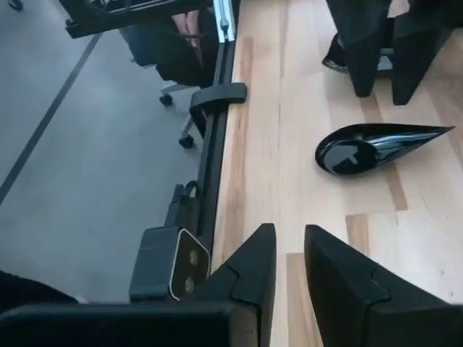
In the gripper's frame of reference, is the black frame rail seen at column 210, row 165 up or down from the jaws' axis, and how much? The TCP, moving up or down in gripper coordinates to center on the black frame rail seen at column 210, row 165, needs to go 3.7 centimetres down.
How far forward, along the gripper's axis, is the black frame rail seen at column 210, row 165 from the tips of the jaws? Ignoring sideways offset, the black frame rail seen at column 210, row 165 is ahead of the fingertips along the gripper's pointing direction by 19.4 centimetres.
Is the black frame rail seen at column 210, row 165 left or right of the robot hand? In this image, the black frame rail seen at column 210, row 165 sits on the gripper's left.
